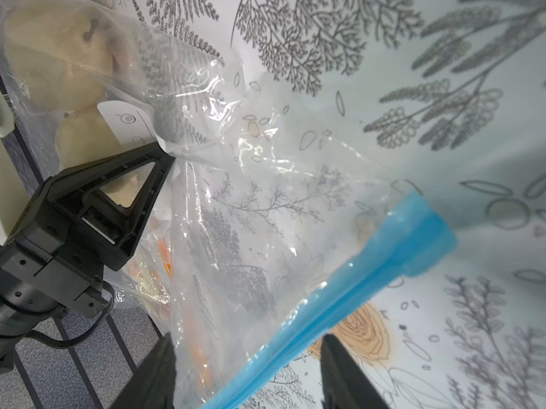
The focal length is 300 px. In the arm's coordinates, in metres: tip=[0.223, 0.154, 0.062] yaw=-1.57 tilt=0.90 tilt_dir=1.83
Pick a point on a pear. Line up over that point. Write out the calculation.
Pear: at (50, 45)
Spot straight below the gripper: (349, 258)
Offset right in the picture ≈ -0.218 m
Offset up in the picture ≈ 0.039 m
Picture right, in the arm's axes = (cos(yaw), sin(yaw)) = (cos(-1.57), sin(-1.57)) = (0.001, -1.000)
Picture up, in the arm's axes = (-sin(yaw), cos(yaw)) = (1.000, 0.001)
Move = offset right * picture right + offset up * picture up = -0.218 * (0.001, -1.000) + 0.039 * (1.000, 0.001) = (0.039, 0.218) m
Goal = tip + move = (0.223, 0.154) + (0.039, 0.218) = (0.262, 0.372) m
Distance to move = sqrt(0.039^2 + 0.218^2) = 0.221 m
Lined up to begin with (within 0.02 m)? 0.221 >= 0.02, so no
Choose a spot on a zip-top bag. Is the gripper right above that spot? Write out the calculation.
Zip-top bag: at (251, 213)
Spot straight below the gripper: (349, 258)
Offset right in the picture ≈ -0.060 m
Offset up in the picture ≈ -0.020 m (as if seen from straight overhead; perspective puts the point's pixel above the landing spot)
Picture right, in the arm's axes = (cos(yaw), sin(yaw)) = (cos(-1.57), sin(-1.57)) = (0.001, -1.000)
Picture up, in the arm's axes = (-sin(yaw), cos(yaw)) = (1.000, 0.001)
Move = offset right * picture right + offset up * picture up = -0.060 * (0.001, -1.000) + (-0.020) * (1.000, 0.001) = (-0.020, 0.060) m
Goal = tip + move = (0.223, 0.154) + (-0.020, 0.060) = (0.203, 0.214) m
Distance to move = sqrt((-0.020)^2 + 0.060^2) = 0.063 m
Lined up (within 0.02 m)? 0.063 >= 0.02, so no
